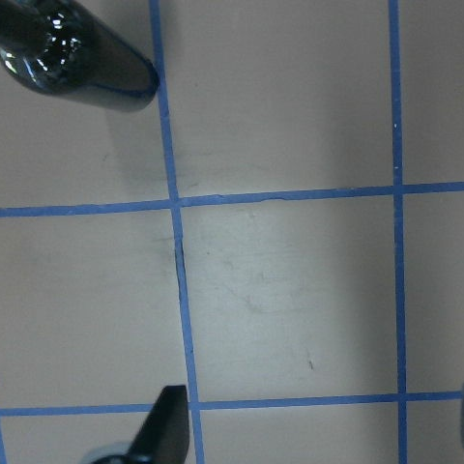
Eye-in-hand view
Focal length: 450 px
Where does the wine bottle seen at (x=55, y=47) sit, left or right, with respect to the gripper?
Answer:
left
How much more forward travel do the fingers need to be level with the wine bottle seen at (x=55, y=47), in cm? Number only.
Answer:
16
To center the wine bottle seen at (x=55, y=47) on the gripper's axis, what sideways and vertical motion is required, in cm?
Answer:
left 17, then up 17
